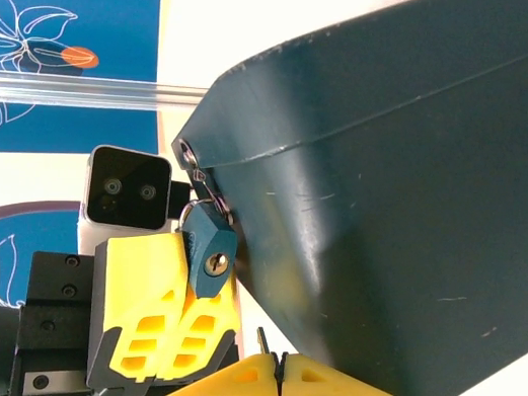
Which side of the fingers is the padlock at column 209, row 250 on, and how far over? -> 0.9 in to the left.
